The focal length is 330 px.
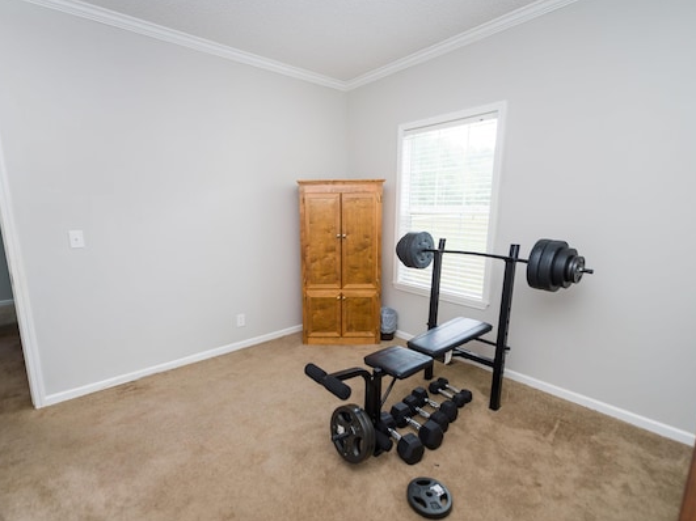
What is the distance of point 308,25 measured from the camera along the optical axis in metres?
2.40

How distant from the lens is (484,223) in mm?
2800

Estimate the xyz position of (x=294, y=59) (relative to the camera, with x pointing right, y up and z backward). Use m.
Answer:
(-0.50, 1.81, -2.97)

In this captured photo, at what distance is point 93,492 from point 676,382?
10.6 feet

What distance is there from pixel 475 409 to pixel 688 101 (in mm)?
2127

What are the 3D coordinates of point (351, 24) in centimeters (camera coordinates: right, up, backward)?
(2, 171, -242)

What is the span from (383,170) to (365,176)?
247 mm

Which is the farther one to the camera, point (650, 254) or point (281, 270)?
point (281, 270)

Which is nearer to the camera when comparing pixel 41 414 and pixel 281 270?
pixel 41 414

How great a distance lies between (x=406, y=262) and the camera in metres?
2.58

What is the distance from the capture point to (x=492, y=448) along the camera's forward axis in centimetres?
196

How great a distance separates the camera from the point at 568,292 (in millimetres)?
2396

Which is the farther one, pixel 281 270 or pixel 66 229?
pixel 281 270

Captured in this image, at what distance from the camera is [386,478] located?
67.3 inches

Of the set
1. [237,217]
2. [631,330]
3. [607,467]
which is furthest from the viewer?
[237,217]

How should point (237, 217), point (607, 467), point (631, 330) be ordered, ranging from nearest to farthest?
point (607, 467) → point (631, 330) → point (237, 217)

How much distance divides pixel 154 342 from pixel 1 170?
1529mm

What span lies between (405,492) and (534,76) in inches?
106

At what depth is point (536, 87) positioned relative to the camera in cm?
239

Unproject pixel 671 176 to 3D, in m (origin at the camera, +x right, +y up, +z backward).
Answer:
(1.78, 0.47, -1.99)

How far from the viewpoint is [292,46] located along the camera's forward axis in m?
2.72

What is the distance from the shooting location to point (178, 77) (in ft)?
8.28

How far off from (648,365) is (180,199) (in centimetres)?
341
